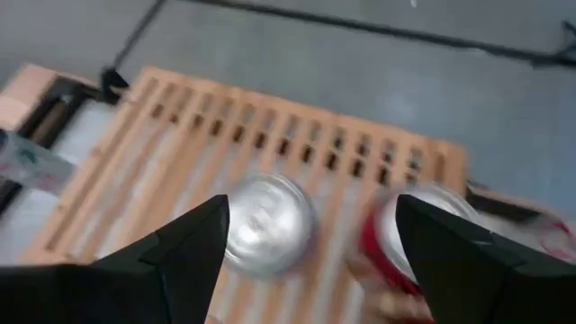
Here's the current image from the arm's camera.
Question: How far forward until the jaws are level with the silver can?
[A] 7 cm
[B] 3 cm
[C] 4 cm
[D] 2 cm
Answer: C

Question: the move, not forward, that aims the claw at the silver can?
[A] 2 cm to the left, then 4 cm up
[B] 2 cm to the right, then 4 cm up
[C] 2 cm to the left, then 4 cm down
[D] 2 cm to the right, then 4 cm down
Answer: C

